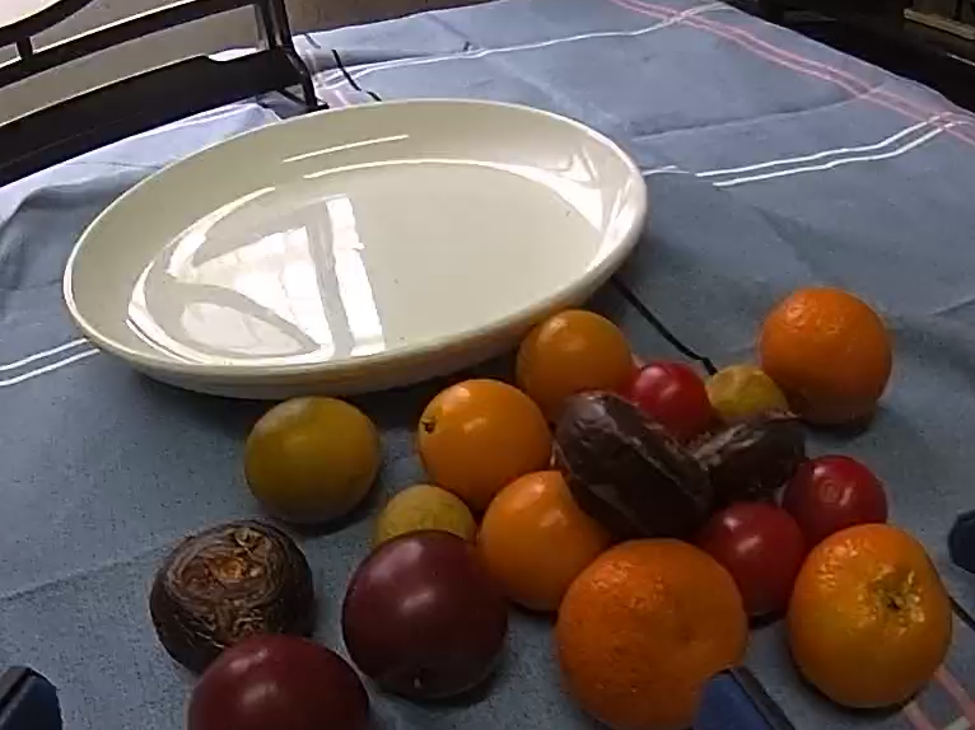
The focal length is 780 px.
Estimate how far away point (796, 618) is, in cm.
15.9
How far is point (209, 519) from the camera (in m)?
0.240
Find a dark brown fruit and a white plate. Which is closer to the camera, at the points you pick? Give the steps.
Dark brown fruit: pixel (234, 584), depth ≈ 19.3 cm
White plate: pixel (369, 244), depth ≈ 34.8 cm
Depths: 19.3 < 34.8
Closer to the camera: dark brown fruit
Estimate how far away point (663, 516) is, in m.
0.166
